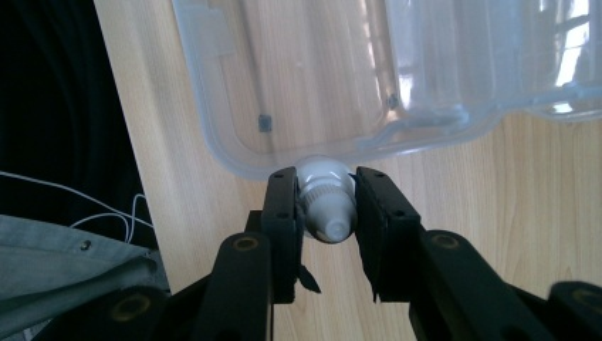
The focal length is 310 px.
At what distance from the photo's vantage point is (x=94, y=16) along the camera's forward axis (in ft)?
0.851

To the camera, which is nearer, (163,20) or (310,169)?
(310,169)

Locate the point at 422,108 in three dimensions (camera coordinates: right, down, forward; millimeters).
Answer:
(115, -58, 291)

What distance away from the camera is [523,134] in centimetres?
30.6

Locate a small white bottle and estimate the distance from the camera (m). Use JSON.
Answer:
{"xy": [327, 198], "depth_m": 0.092}

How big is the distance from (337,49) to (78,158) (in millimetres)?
250

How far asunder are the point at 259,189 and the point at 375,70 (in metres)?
0.153

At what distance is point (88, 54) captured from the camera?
0.855 feet

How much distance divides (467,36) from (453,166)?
0.403 feet

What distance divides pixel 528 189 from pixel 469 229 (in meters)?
0.075

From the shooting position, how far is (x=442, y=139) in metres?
0.297

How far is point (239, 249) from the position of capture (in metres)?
0.068

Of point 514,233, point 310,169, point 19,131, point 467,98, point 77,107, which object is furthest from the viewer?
point 514,233

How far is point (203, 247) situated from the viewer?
0.288m

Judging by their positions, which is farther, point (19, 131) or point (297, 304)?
point (297, 304)

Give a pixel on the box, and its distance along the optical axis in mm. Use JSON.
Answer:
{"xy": [298, 85], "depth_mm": 276}

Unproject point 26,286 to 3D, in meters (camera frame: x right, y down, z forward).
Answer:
(-0.255, 0.108, 0.285)

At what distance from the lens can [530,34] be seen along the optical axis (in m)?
0.291

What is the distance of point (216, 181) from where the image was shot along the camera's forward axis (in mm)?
281
